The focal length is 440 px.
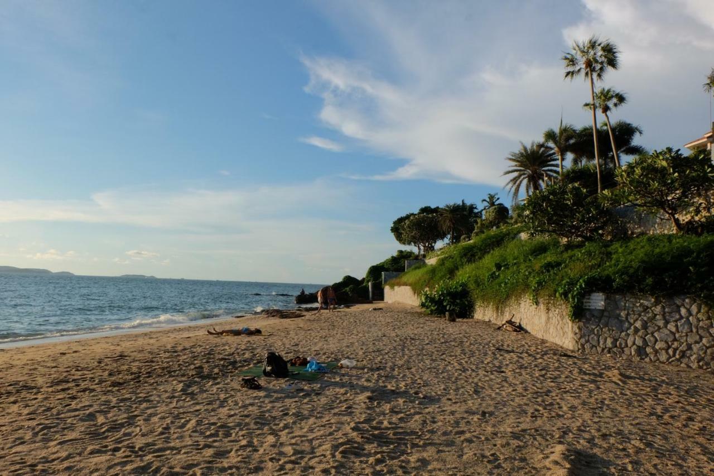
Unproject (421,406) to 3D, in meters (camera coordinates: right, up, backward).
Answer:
(1.01, -2.63, -6.93)

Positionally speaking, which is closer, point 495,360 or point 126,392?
point 126,392

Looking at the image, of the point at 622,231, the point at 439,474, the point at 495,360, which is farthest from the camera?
the point at 622,231

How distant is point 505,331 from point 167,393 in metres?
11.4

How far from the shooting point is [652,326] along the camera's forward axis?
10.8 meters

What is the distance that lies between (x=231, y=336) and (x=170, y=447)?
420 inches

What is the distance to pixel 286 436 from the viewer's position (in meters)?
5.64

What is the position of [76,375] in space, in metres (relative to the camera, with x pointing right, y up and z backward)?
(-5.69, -2.80, -9.03)

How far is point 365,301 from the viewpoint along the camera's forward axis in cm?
4428

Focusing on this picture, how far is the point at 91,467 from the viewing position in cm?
463

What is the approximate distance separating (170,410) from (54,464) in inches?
76.4

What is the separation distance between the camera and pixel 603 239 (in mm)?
16766

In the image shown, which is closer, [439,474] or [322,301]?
[439,474]

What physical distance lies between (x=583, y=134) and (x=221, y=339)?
4281 centimetres

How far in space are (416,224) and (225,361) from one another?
48.5 metres

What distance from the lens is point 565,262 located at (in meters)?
14.7

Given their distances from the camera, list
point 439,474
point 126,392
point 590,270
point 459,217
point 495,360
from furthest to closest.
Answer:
1. point 459,217
2. point 590,270
3. point 495,360
4. point 126,392
5. point 439,474

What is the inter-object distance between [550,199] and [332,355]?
38.3 feet

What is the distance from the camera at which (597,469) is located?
16.2 ft

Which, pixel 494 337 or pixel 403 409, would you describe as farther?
pixel 494 337

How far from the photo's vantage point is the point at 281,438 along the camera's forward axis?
18.2 feet

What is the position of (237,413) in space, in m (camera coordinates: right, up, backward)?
(-1.75, -2.57, -6.52)

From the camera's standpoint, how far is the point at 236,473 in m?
4.57
